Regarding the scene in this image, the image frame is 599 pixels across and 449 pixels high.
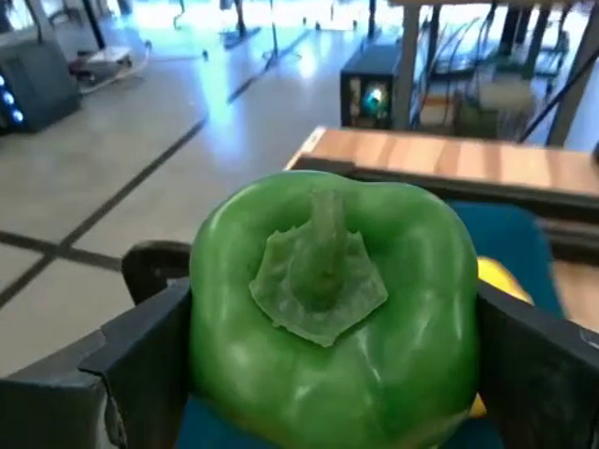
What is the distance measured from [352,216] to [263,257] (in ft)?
0.077

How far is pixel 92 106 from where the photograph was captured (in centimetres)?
303.4

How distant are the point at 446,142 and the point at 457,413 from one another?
432mm

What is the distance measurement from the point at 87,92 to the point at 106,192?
168.1cm

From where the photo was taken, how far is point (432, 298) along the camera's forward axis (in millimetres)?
86

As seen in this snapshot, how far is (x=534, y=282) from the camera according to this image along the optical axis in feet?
0.756

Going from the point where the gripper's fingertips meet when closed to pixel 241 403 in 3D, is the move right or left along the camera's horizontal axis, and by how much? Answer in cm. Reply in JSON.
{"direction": "left", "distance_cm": 1.9}

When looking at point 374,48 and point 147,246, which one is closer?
point 147,246

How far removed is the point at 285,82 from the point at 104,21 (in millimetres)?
2620

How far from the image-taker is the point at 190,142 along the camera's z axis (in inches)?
96.62

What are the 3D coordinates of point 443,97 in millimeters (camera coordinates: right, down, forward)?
(674, -593, 1908)

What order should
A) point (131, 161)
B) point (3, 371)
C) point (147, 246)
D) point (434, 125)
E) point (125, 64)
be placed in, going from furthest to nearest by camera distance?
point (125, 64) → point (131, 161) → point (434, 125) → point (3, 371) → point (147, 246)

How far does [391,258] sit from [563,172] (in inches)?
15.66

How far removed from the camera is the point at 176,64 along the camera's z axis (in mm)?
3739

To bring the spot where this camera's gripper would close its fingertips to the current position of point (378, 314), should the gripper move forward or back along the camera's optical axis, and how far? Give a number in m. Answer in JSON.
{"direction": "back", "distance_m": 0.021}

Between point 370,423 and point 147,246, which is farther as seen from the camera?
point 147,246

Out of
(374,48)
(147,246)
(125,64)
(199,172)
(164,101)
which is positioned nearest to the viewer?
(147,246)

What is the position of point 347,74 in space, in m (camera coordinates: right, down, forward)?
(0.205, -0.647, 1.749)

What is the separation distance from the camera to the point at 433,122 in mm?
1786

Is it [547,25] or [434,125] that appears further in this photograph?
[547,25]

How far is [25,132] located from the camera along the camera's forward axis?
8.974 ft

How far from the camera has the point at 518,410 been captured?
79 mm

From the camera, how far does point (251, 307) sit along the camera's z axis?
0.283 ft

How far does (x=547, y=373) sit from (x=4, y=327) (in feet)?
5.748

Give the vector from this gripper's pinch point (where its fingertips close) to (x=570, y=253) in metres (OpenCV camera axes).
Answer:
(0.200, 0.002, 0.202)

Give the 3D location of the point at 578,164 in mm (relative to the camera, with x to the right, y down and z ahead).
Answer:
(283, -61, 414)

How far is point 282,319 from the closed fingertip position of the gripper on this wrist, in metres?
0.026
